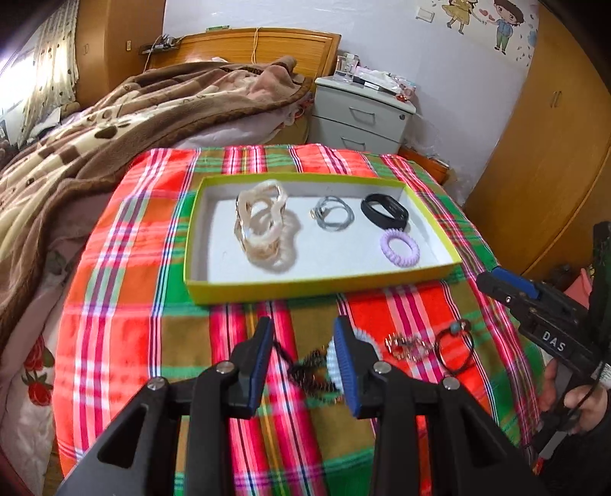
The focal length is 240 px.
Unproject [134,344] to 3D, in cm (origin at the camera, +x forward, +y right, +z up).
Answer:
(14.7, -13.7, -6.7)

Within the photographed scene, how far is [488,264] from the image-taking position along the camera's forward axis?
0.930 feet

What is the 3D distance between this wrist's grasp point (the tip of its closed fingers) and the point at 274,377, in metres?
0.063

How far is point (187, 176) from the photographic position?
0.290 metres

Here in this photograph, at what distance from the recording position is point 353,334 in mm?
102

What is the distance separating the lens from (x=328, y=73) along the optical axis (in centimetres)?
93.1

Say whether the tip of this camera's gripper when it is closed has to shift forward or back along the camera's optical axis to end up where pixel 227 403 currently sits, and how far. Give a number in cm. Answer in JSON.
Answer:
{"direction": "back", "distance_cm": 6.7}

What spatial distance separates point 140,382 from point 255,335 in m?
0.123

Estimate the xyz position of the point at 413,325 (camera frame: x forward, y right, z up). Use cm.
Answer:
(20.5, 10.8, -6.1)

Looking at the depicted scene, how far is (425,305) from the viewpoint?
22.1 cm

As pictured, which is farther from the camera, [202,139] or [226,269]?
[202,139]

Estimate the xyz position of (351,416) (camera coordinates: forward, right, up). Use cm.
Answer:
(14.6, 3.7, -11.5)

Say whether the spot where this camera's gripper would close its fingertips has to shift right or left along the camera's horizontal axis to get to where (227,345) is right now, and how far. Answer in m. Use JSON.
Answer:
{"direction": "left", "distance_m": 0.058}

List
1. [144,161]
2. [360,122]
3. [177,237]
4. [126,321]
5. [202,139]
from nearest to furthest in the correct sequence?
[126,321], [177,237], [144,161], [202,139], [360,122]

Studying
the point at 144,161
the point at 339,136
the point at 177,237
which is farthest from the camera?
the point at 339,136

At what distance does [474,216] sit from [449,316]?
1.276 metres

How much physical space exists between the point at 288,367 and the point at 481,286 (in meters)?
0.178

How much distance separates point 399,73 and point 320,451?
1.500 metres

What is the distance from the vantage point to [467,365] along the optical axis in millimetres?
181

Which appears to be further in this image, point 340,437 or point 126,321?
point 126,321

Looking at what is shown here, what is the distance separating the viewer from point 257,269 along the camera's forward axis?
8.44 inches

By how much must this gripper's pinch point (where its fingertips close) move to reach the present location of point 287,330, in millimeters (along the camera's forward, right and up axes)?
(54, -12, -21)

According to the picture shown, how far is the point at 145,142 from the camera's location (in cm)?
36.6

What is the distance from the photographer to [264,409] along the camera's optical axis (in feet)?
0.470

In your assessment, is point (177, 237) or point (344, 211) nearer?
point (177, 237)

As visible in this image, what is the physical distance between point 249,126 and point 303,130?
0.406 m

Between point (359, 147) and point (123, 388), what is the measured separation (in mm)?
1028
